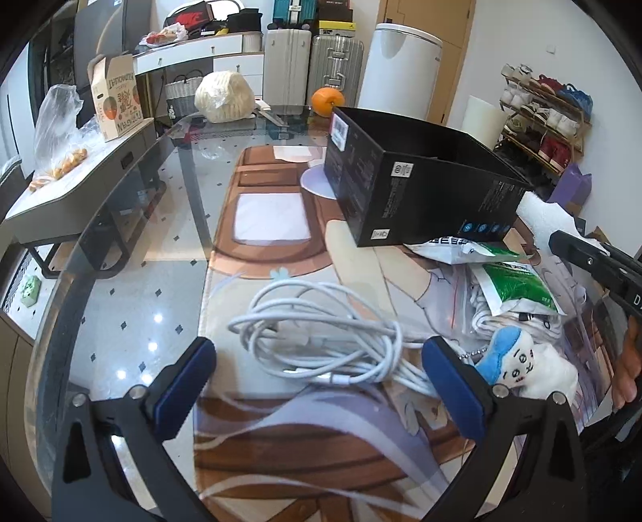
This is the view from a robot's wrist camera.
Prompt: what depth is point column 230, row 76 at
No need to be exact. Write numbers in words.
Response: thirty-two centimetres

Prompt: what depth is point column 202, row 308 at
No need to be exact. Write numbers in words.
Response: thirteen centimetres

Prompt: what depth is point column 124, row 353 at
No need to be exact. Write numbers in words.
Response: ten centimetres

